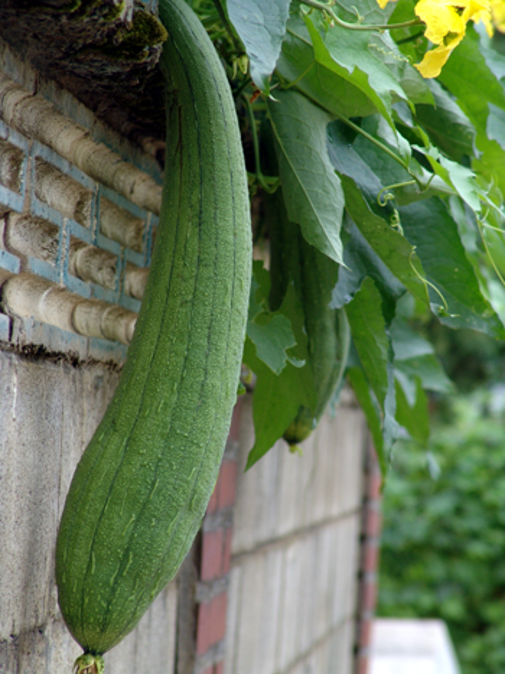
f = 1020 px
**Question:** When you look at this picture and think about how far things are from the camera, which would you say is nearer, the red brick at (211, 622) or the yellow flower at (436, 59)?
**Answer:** The yellow flower.

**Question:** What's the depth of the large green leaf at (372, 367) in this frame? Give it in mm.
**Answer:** About 965 millimeters.

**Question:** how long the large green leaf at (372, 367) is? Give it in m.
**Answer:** About 0.182 meters.

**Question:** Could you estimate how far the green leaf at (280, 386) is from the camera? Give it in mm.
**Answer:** About 1005 millimeters.

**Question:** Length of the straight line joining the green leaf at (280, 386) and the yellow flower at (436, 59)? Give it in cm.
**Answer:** About 34.4 centimeters.

